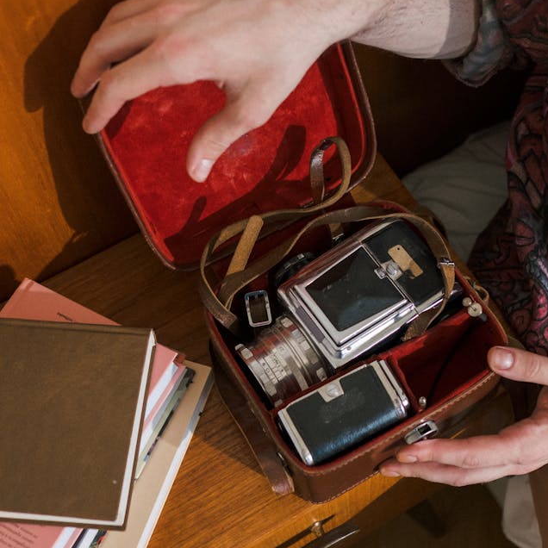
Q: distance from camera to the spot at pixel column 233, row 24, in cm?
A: 70.8
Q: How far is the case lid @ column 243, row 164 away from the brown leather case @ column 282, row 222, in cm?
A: 5.4
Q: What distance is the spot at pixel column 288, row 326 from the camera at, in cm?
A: 76.9
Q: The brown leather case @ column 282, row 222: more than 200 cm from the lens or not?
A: Nope
